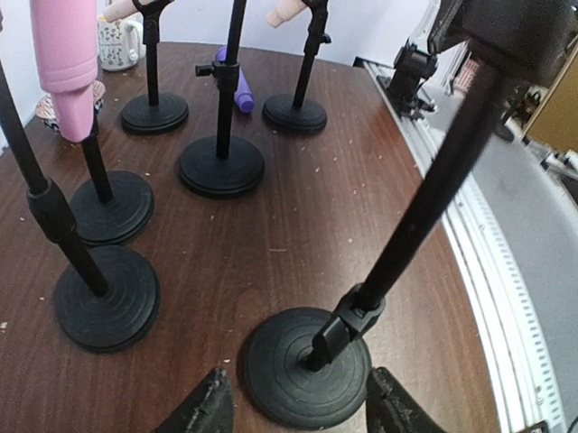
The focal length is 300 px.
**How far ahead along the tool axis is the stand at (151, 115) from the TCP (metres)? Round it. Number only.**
0.37

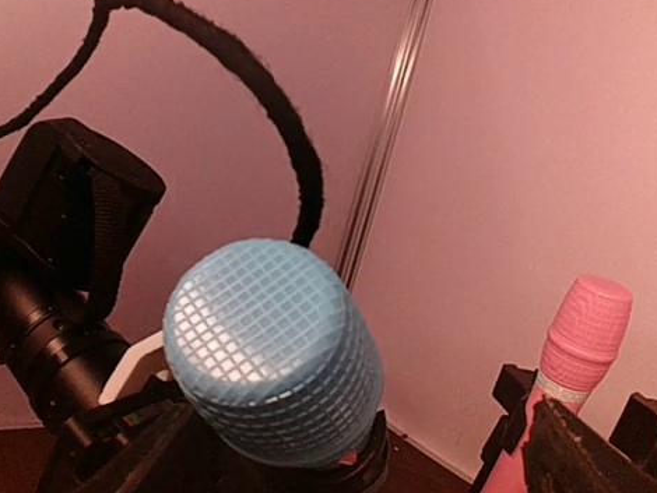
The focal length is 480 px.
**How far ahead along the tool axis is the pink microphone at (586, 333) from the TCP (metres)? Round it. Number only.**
0.11

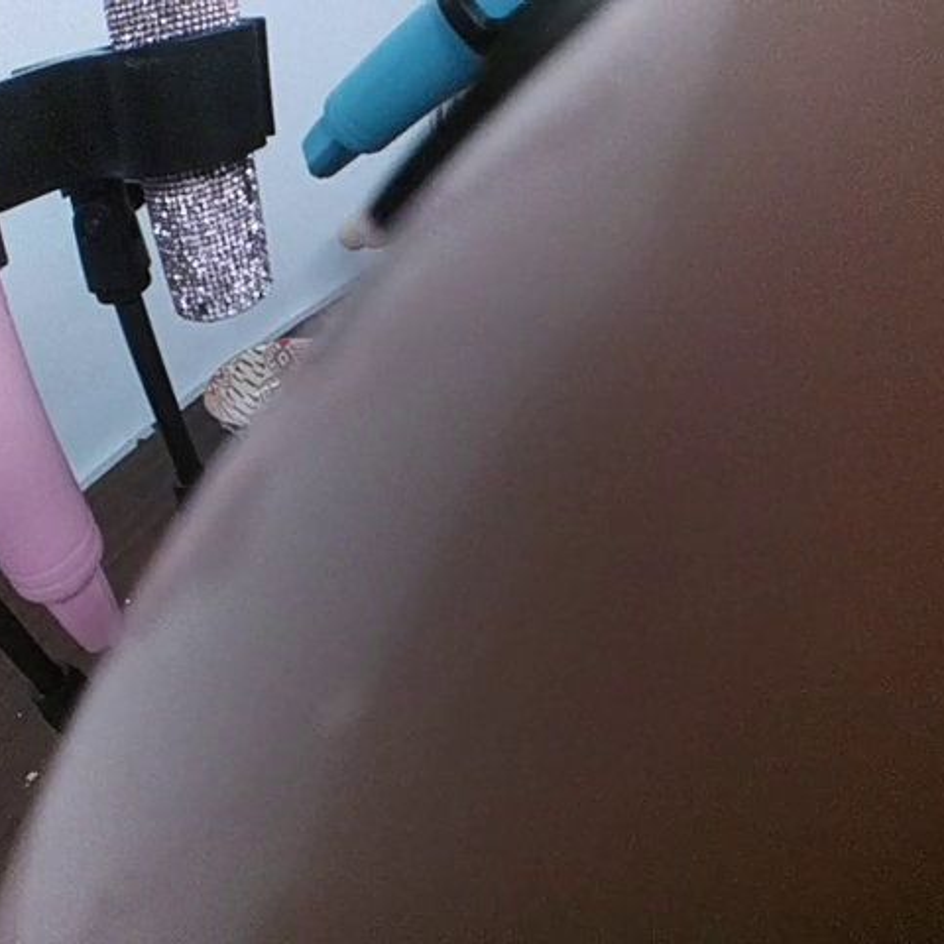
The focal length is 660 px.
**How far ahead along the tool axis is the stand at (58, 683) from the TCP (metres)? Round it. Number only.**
0.07

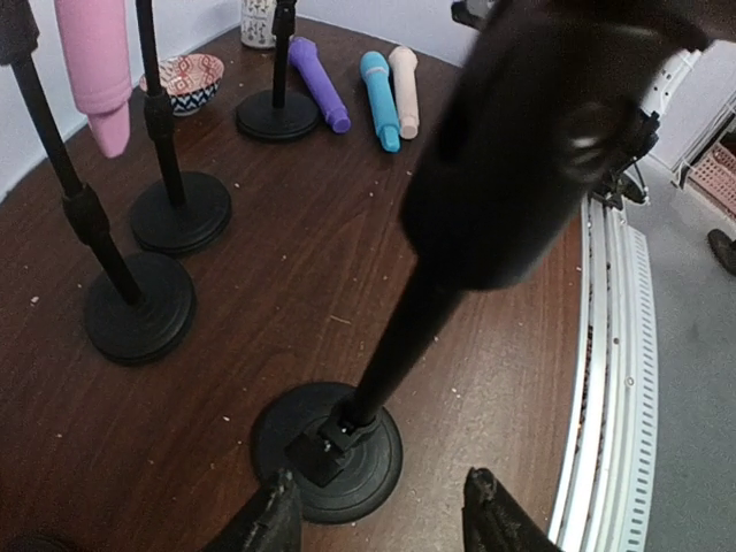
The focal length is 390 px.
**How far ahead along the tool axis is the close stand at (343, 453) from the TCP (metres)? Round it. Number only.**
0.04

